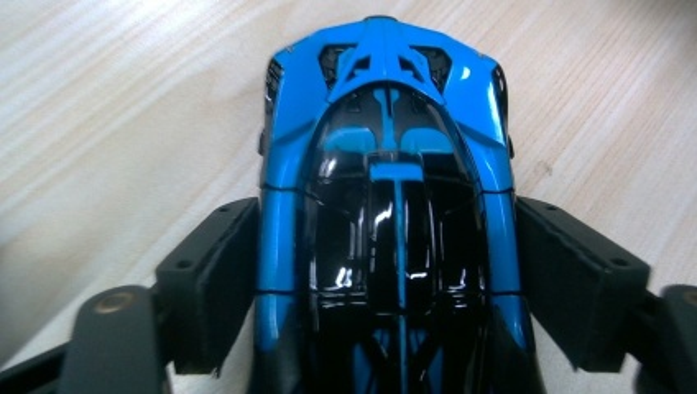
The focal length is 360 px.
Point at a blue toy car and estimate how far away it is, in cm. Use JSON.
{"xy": [393, 316], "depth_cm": 6.8}
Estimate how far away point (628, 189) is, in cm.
11.6
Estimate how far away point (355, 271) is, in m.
0.071
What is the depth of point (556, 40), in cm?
13.3
